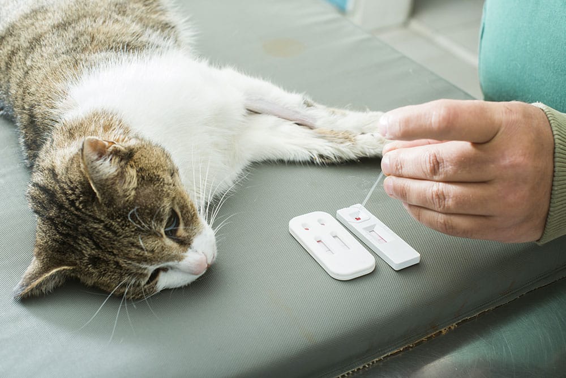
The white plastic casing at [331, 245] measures 2.6 centimeters across.
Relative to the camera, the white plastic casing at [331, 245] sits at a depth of 45.3 centimeters.
